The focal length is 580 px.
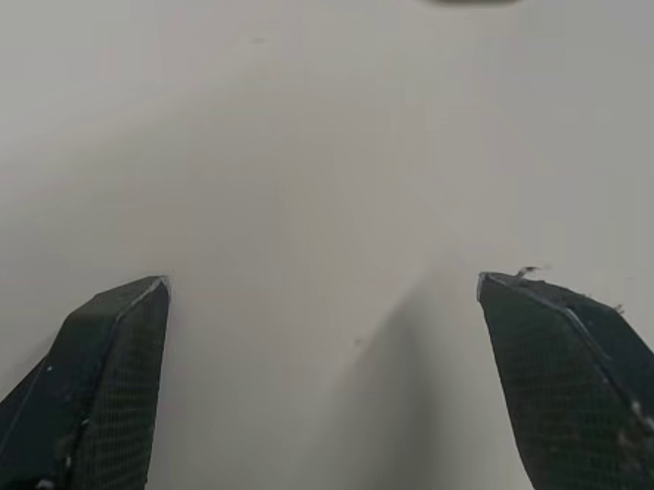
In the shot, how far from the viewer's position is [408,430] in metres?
0.106

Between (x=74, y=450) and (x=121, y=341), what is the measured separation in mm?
18

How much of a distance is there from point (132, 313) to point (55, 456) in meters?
0.025

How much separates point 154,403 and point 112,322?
1.9 centimetres

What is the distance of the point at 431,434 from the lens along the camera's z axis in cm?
10.7

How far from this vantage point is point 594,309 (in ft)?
0.260

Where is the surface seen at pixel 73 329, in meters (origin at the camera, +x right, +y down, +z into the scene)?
(-0.032, 0.011, 0.072)

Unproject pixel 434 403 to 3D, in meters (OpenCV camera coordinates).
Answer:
(0.020, 0.029, 0.110)

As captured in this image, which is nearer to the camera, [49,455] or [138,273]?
[49,455]

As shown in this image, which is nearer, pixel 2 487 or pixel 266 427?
pixel 2 487

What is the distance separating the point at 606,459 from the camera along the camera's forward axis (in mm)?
67

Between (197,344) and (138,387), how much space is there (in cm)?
2.1

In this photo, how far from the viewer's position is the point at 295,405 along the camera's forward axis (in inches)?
4.00

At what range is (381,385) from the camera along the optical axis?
0.109 m

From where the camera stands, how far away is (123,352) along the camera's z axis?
0.074 meters

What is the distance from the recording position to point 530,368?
85mm

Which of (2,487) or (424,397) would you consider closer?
(2,487)

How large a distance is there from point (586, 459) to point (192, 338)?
62 millimetres

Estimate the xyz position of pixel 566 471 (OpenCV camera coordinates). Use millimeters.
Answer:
(30, 28, 75)

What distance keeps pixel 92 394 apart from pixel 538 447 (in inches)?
2.38

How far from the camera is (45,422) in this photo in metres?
0.061
